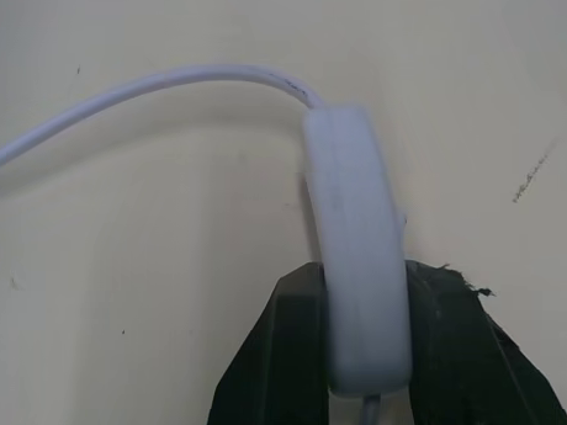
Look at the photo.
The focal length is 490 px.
(1) how far is the switch near (355, 259) from the spot at (367, 65) in real life
Solution: 7.5cm
(2) how far is the spot at (319, 226) from the spot at (323, 317) in real life
Solution: 1.7cm
(3) how far is the spot at (446, 365) from the spot at (220, 253) in real life
Solution: 6.8cm
(4) how far is the spot at (449, 207) from the spot at (236, 304) in real life
Solution: 5.5cm
(5) Figure out whether the switch near (355, 259) or the spot at (449, 207) is nearer the camera.
Solution: the switch near (355, 259)
(6) Which sits closer to the camera, the spot at (220, 253) or the spot at (319, 226), in this frame?
Solution: the spot at (319, 226)
(7) The spot at (367, 65) closer than the spot at (323, 317)?
Solution: no
(8) How far into the scene is the spot at (236, 304), counting from the camera?
Solution: 11.2cm
